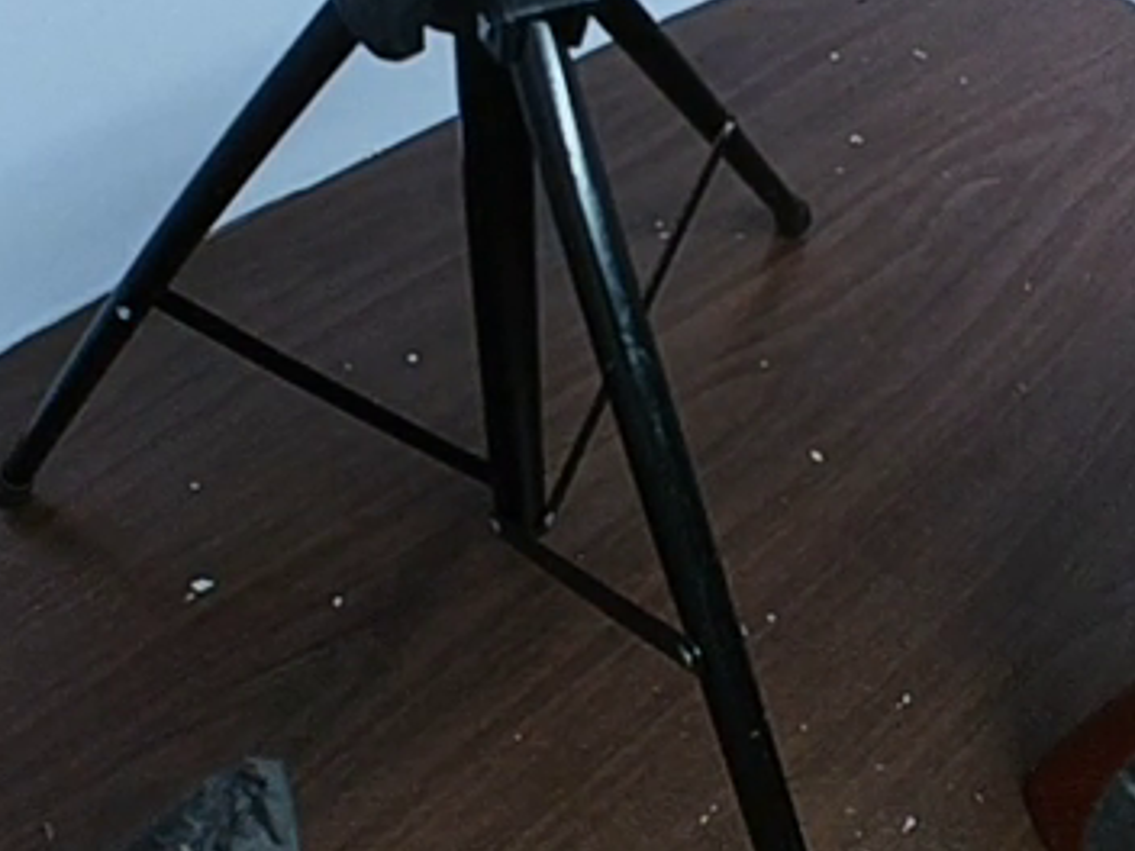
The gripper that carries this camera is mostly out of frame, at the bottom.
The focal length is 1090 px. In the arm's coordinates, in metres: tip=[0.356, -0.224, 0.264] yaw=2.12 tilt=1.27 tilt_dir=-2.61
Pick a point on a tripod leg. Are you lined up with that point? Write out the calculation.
Tripod leg: at (46, 430)
Going straight down, the gripper lands: below the image
Error right in the image: about -0.228 m
Error up in the image: about 0.184 m
Image right, in the arm's axes = (cos(yaw), sin(yaw)) = (cos(2.12), sin(2.12)) = (-0.522, 0.853)
Image up, in the arm's axes = (-sin(yaw), cos(yaw)) = (-0.853, -0.522)
Move = error right * image right + error up * image up = -0.228 * (-0.522, 0.853) + 0.184 * (-0.853, -0.522) = (-0.038, -0.291) m
New position = tip + move = (0.356, -0.224) + (-0.038, -0.291) = (0.318, -0.515) m
Length of the move = sqrt((-0.038)^2 + (-0.291)^2) = 0.293 m
Lined up (within 0.02 m)? 0.293 >= 0.02, so no
